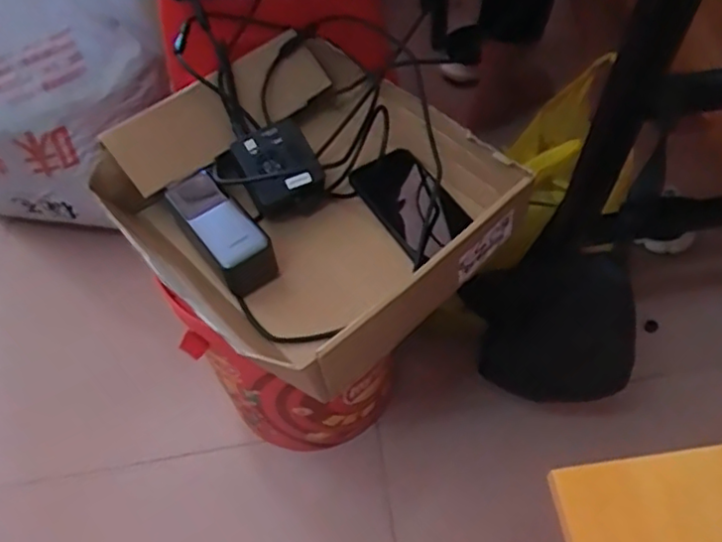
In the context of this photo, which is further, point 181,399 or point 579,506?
point 181,399

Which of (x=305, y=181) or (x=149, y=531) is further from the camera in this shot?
(x=149, y=531)

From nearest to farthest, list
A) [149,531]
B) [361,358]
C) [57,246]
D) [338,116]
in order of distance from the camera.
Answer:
[361,358] < [338,116] < [149,531] < [57,246]

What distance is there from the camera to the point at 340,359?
52.4 cm

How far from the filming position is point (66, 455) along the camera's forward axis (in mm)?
861

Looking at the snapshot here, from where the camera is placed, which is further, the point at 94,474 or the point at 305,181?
the point at 94,474

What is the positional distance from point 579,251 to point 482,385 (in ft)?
0.949

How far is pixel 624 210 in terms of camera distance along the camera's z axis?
1.972 feet

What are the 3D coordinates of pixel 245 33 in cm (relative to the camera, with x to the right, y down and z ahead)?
(-12.8, -26.3, 71.2)

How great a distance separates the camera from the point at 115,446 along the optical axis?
2.871 feet

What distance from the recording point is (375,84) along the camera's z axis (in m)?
0.723

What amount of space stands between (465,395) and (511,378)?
14.8 cm

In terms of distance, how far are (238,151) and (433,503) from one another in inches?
23.77

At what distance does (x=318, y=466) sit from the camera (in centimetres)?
95.0

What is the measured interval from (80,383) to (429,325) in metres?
0.480

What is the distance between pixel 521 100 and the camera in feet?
3.919

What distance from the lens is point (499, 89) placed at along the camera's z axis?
1.190 metres

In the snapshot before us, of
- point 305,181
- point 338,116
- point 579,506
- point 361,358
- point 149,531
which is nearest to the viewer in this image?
point 579,506

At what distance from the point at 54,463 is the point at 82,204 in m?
0.367

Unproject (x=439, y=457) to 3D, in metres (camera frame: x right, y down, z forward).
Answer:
(0.115, 0.271, 0.938)

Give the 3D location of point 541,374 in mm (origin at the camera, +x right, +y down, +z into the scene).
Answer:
(206, 118, 731)

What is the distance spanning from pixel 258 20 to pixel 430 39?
745 millimetres

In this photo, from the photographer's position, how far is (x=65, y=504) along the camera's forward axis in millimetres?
885
